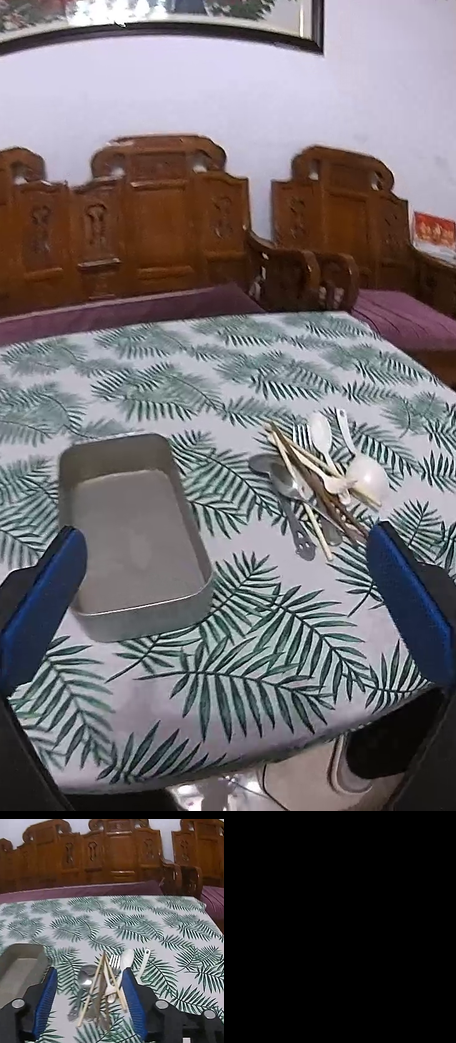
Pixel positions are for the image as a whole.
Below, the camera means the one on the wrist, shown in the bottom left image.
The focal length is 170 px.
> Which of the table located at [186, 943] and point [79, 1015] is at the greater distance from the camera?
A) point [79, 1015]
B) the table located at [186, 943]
B
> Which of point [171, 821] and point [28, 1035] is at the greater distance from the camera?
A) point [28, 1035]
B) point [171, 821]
B
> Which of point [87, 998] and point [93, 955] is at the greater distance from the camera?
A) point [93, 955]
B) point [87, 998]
A
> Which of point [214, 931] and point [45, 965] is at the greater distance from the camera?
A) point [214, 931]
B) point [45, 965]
A
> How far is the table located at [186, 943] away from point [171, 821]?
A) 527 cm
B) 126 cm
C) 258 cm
B
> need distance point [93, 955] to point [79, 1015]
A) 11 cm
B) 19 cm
B
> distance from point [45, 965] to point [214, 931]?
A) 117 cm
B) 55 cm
B
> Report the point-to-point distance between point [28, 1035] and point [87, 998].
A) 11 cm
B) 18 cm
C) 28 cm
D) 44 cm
C
